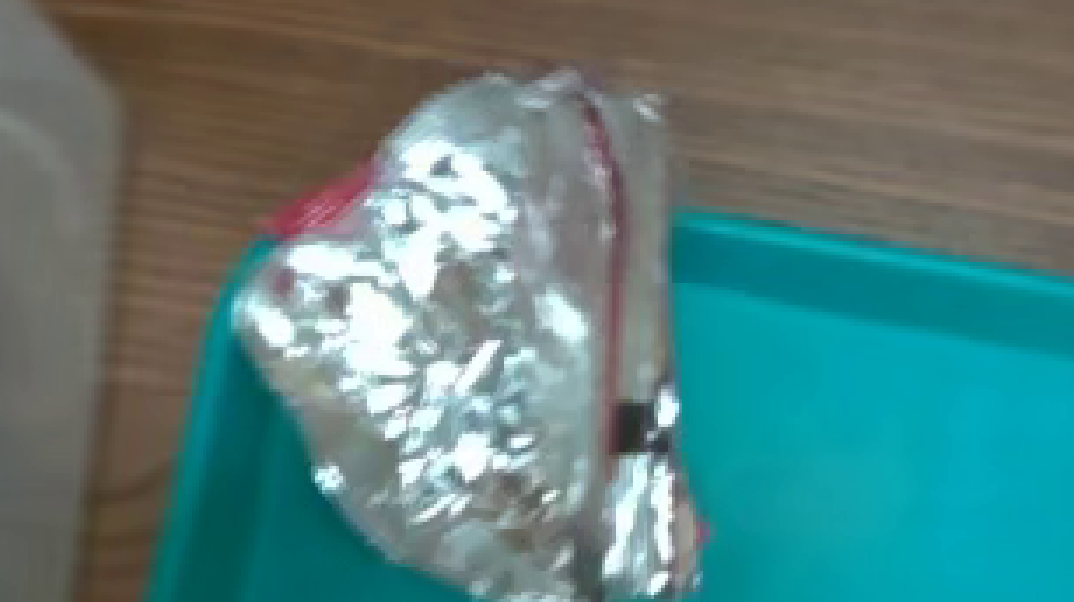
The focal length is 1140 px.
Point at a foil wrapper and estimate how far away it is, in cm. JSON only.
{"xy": [456, 302], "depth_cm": 22.6}
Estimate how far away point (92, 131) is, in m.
0.246
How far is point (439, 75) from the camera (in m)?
0.274
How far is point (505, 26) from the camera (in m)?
0.275
